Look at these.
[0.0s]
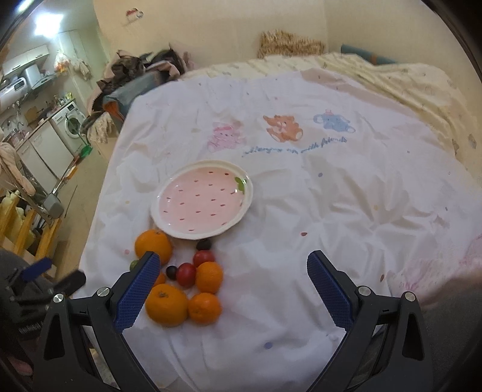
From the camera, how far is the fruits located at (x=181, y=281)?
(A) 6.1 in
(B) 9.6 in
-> (B) 9.6 in
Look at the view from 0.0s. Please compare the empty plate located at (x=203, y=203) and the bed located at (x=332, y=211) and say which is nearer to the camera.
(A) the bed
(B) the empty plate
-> (A) the bed
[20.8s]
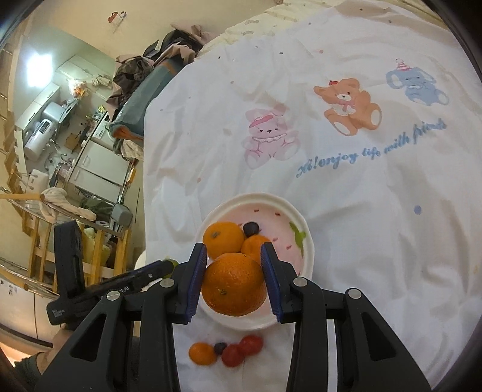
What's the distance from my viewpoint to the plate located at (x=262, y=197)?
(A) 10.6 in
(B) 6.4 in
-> (A) 10.6 in
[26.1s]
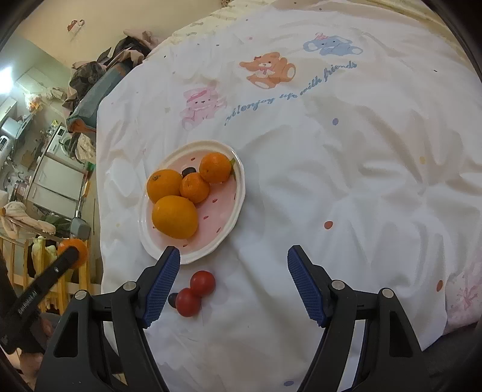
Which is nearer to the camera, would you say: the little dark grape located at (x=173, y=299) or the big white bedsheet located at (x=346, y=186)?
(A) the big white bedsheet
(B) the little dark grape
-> (A) the big white bedsheet
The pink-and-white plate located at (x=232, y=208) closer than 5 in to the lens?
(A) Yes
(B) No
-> (B) No
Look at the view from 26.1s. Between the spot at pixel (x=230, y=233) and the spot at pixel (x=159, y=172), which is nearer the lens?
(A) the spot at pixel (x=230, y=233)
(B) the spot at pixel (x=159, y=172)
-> (A) the spot at pixel (x=230, y=233)
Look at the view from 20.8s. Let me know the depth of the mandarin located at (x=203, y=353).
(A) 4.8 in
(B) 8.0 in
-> (B) 8.0 in
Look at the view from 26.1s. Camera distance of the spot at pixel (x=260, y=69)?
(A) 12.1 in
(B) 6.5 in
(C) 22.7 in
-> (A) 12.1 in
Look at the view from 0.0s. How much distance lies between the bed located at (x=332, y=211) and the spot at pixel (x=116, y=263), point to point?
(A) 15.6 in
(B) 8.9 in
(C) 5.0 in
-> (A) 15.6 in
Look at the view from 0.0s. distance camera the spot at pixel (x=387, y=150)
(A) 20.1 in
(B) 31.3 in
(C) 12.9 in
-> (C) 12.9 in
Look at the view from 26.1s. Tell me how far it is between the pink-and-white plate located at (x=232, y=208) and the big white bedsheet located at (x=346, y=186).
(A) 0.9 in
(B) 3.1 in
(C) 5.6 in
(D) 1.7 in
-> (C) 5.6 in
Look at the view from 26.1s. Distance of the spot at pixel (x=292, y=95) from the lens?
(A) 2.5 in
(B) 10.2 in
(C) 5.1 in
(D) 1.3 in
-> (B) 10.2 in
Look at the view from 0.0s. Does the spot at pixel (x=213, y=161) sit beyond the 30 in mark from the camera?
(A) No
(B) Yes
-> (A) No
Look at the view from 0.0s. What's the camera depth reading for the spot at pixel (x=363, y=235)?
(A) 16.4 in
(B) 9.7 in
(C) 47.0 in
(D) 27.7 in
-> (B) 9.7 in
